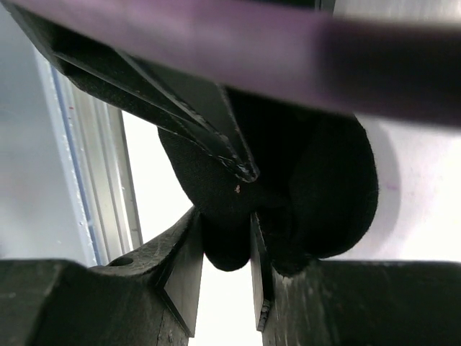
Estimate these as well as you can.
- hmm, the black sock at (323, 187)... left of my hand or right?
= right
